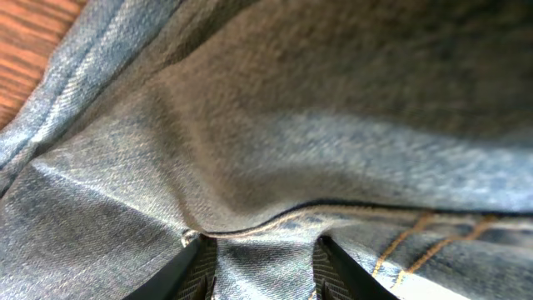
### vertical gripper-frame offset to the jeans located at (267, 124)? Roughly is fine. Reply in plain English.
The jeans are 5 cm up.

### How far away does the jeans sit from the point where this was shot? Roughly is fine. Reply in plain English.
7 cm from the camera.

